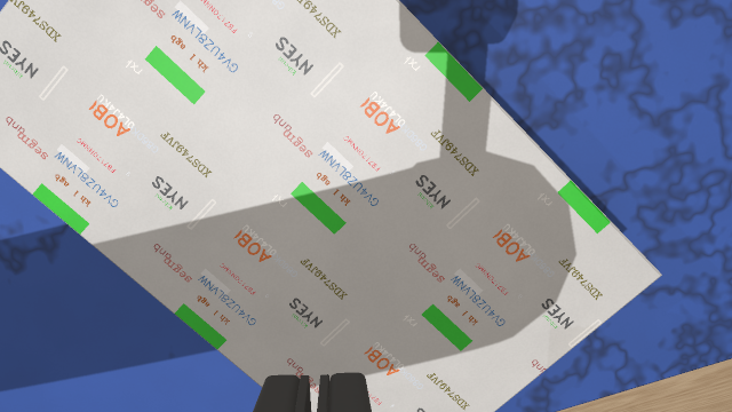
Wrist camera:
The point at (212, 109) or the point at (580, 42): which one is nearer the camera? The point at (212, 109).
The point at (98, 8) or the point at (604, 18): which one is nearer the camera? The point at (98, 8).
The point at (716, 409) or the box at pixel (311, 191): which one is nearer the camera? The box at pixel (311, 191).
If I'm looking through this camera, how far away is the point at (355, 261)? 0.207 meters.
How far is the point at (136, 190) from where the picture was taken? 0.202 meters.
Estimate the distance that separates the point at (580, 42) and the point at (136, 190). 0.179 meters.
